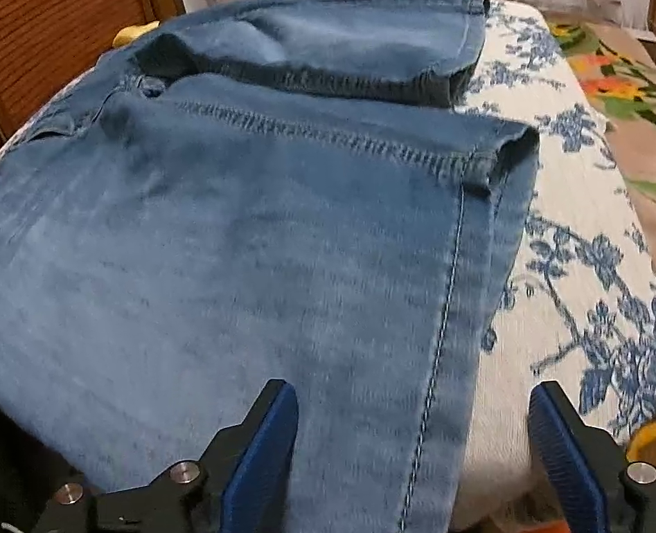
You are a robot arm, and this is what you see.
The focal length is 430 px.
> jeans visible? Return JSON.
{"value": true}
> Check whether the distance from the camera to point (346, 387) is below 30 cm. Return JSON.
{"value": true}
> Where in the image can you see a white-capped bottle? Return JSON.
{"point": null}
